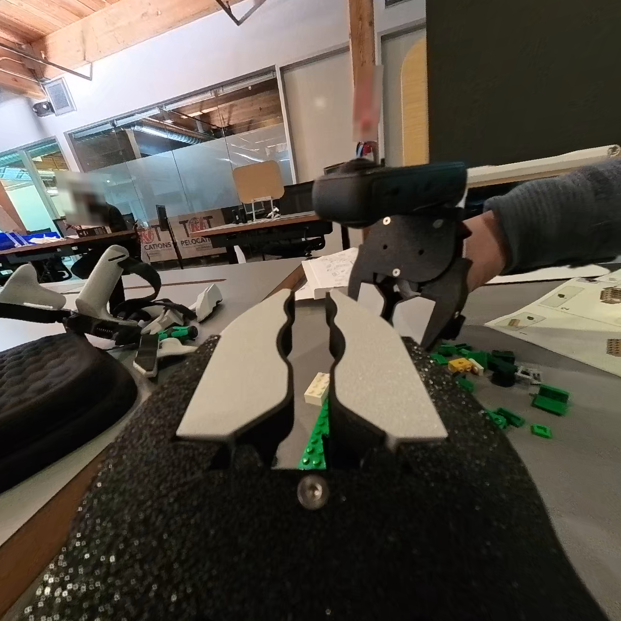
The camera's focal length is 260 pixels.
1. Find the depth of the surface at (218, 53).
(A) 129.8 inches (B) 865.7 inches (C) 244.3 inches (D) 459.9 inches
A
2. How far off is the white brick at (316, 388) from whoever took this picture?
(A) 9.1 inches (B) 16.2 inches (C) 28.6 inches
A
3. If I'm looking through this camera, how far away is the instruction sheet at (568, 311)?
(A) 8.2 inches (B) 11.8 inches
B
4. Not the pixel distance, the real one: how far is the instruction sheet at (568, 311) from the green plate at (317, 443)?
(A) 12.9 inches (B) 5.9 inches
A
5. So how far away from us is the black cushion at (50, 396) in this picture?
(A) 7.0 inches (B) 13.1 inches
A
6. From where this photo was taken, how far away is the surface at (164, 371)?
(A) 21.1 inches (B) 10.2 inches
B
